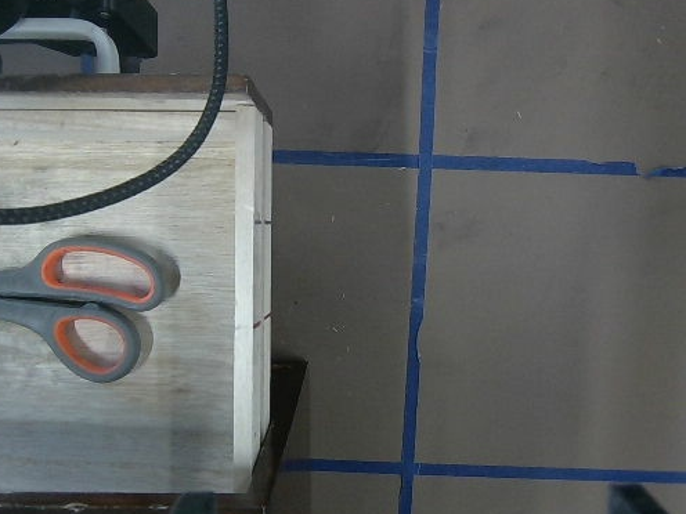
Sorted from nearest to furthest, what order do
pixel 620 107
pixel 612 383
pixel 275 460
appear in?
pixel 275 460, pixel 620 107, pixel 612 383

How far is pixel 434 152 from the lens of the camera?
0.459 meters

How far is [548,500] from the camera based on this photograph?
500 mm

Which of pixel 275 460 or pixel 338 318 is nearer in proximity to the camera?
pixel 275 460

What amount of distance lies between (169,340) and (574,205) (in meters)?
0.296

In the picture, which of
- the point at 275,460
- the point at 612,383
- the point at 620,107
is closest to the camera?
the point at 275,460

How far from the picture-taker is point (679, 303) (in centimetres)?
47.2

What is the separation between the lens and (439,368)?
1.591 feet

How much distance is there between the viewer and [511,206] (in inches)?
18.26

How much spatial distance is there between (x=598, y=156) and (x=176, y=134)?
292 mm

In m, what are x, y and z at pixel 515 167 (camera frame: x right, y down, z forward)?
(0.124, -0.064, 0.460)

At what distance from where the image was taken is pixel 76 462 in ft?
1.196

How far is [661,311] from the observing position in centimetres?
47.3

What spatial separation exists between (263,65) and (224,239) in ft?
0.506

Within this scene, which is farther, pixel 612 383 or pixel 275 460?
pixel 612 383

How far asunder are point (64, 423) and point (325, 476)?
0.213 meters

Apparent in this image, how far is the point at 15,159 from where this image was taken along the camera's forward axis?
0.368 m

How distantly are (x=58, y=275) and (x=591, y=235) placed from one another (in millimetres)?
357

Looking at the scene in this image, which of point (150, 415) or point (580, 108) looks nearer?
point (150, 415)

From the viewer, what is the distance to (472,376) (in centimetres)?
48.5

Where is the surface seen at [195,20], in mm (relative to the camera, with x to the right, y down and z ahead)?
(-102, -164, 450)

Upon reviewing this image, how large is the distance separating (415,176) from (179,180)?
0.175 meters

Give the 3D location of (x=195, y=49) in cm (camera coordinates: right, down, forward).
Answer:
(-10.3, -14.5, 45.3)
